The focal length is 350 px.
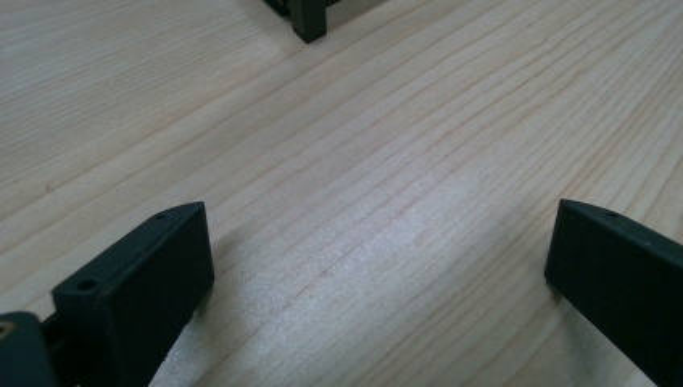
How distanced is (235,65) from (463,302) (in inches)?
2.17

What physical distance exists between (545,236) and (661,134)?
29 mm

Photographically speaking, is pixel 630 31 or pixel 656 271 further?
pixel 630 31

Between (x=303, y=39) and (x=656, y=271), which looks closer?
(x=656, y=271)

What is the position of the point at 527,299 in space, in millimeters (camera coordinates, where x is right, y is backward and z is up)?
(25, -47, -14)

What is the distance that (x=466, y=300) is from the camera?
4.7cm

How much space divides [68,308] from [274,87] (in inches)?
1.79

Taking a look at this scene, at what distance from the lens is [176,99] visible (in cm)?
6.1

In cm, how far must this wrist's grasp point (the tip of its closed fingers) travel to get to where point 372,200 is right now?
6.1

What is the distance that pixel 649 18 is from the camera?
0.229 ft

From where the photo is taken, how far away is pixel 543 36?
68 mm

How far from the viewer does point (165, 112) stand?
6.0cm

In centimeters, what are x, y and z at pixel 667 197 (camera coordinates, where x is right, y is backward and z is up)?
(5.0, -5.3, -0.1)

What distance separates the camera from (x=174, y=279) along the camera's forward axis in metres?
0.04

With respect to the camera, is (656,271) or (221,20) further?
(221,20)

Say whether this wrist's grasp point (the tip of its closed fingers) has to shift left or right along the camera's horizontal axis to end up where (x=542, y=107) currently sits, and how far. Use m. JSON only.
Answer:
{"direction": "right", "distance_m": 0.025}

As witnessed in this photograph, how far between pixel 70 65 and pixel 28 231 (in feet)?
0.11

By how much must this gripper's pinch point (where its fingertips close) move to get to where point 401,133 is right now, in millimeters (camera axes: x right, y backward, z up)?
(0, 55, 18)

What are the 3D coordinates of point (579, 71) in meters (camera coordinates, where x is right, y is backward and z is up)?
(0.044, -0.064, 0.023)

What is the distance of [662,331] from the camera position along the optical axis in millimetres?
31

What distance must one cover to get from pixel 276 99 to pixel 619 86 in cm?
6.2

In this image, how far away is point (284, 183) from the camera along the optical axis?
0.05m

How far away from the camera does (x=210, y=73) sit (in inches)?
2.49

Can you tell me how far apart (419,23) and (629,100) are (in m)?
0.04
